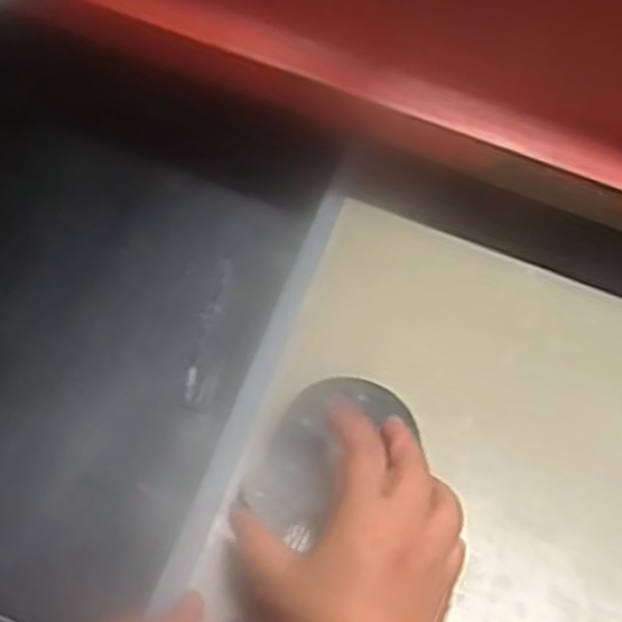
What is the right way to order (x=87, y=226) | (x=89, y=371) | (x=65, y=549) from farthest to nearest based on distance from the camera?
(x=87, y=226), (x=89, y=371), (x=65, y=549)

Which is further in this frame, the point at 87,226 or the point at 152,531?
the point at 87,226

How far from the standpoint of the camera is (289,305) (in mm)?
569

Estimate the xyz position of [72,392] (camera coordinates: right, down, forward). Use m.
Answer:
(-0.152, 0.051, 0.545)

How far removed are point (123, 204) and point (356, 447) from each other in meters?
0.296

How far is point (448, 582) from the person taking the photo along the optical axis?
1.484 feet

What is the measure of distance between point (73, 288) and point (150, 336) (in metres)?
0.063

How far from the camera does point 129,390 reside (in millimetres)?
555

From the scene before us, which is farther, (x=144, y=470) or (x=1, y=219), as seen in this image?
(x=1, y=219)

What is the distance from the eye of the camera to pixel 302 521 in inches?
18.46

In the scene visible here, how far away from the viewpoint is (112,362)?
1.847 ft

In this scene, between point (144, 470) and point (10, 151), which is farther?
point (10, 151)

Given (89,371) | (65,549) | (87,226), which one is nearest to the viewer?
(65,549)

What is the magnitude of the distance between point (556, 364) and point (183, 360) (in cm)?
23.2

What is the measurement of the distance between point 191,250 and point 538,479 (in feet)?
0.901

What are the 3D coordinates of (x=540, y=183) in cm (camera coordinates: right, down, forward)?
(13.6, -7.4, 59.1)

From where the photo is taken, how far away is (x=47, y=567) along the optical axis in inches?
19.30

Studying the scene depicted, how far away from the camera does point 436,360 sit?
55.4 centimetres

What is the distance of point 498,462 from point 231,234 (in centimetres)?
24.4

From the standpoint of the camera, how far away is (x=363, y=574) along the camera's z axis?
40.5 cm

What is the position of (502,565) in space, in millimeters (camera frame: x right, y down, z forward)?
(107, 145, 504)

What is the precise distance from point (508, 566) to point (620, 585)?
6.4 cm

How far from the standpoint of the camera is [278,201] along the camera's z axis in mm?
672
